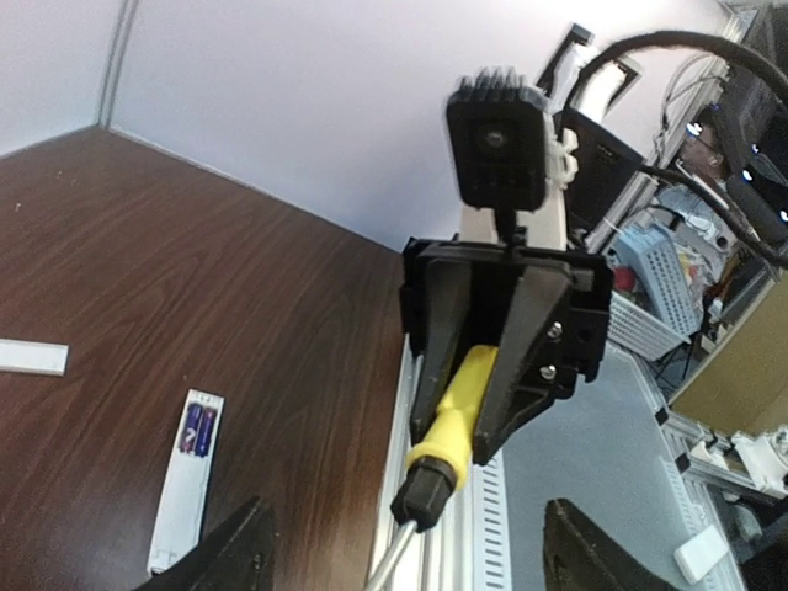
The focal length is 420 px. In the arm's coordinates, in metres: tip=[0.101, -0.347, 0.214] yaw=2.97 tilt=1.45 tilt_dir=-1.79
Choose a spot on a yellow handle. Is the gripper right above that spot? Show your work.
Yellow handle: pixel (447, 442)
Where the gripper would land: (409, 522)
Error right in the image ≈ 0.011 m
Error up in the image ≈ 0.026 m
Image right, in the arm's axes = (cos(yaw), sin(yaw)) = (cos(2.97), sin(2.97)) = (-0.985, 0.171)
Image up, in the arm's axes = (-sin(yaw), cos(yaw)) = (-0.171, -0.985)
Move = error right · image right + error up · image up = 0.011 · (-0.985, 0.171) + 0.026 · (-0.171, -0.985) = (-0.015, -0.024) m
Goal = tip + move = (0.101, -0.347) + (-0.015, -0.024) = (0.086, -0.371) m
Distance to move = √((-0.015)² + (-0.024)²) = 0.028 m
Lined up (within 0.02 m)? 0.028 ≥ 0.02, so no
